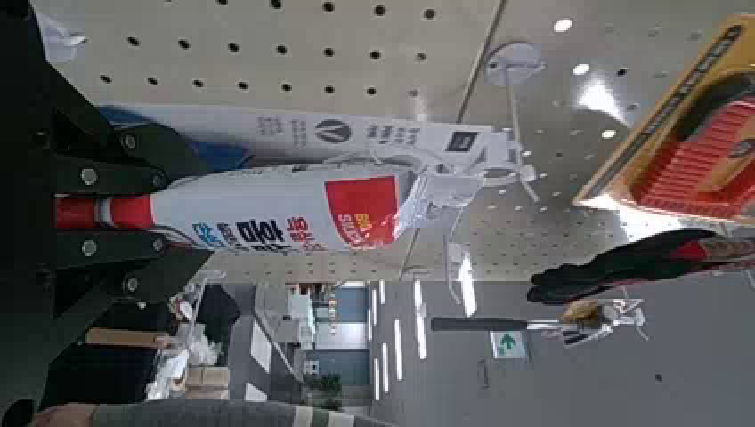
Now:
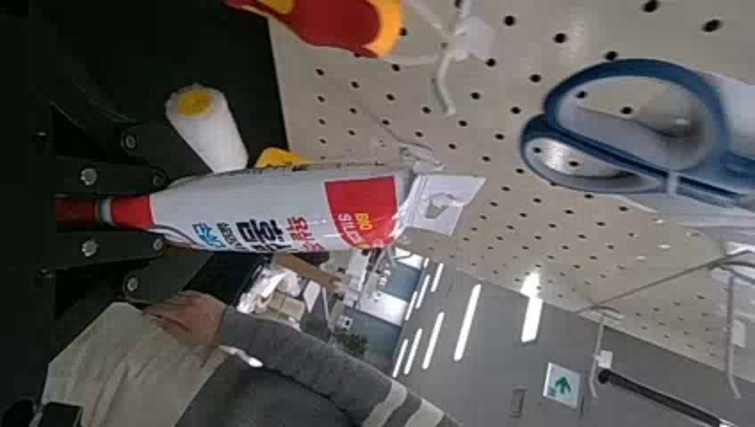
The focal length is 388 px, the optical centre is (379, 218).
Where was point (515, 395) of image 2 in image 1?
[480, 367]
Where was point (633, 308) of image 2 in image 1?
[428, 260]
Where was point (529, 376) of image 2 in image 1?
[482, 347]
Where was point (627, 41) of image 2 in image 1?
[197, 71]
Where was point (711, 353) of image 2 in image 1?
[507, 271]
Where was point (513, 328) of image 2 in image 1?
[457, 309]
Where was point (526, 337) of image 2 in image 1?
[469, 311]
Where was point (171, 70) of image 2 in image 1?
out of view
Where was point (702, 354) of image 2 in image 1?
[505, 275]
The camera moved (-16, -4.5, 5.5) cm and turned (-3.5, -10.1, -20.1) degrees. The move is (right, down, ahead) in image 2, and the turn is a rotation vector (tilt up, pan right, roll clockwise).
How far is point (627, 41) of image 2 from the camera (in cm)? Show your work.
Match in image 1: (197, 71)
Lens distortion: small
With the camera's turn undone = (197, 71) rotated by (3.5, 10.1, 20.1) degrees = (332, 11)
Shift in x = 332 − 627 = -295 px
Pixels from centre = 332 − 379 = -47 px
Depth = (focal length × move right − pixels from centre × move ahead) ÷ shift = (388 × (-16) − (-47) × 5.5) ÷ (-295) = (-6208 − (-258.5)) ÷ (-295) = -5949.5 ÷ (-295) = 20.2 cm
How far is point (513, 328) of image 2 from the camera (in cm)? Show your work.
Match in image 1: (457, 309)
Lens distortion: small
With the camera's turn undone = (457, 309) rotated by (3.5, 10.1, 20.1) degrees = (494, 322)
Shift in x = 494 − 513 = -19 px
Pixels from centre = 494 − 379 = 115 px
Depth = (focal length × move right − pixels from centre × move ahead) ÷ shift = (388 × (-16) − 115 × 5.5) ÷ (-19) = (-6208 − 632.5) ÷ (-19) = -6840.5 ÷ (-19) = 360.0 cm
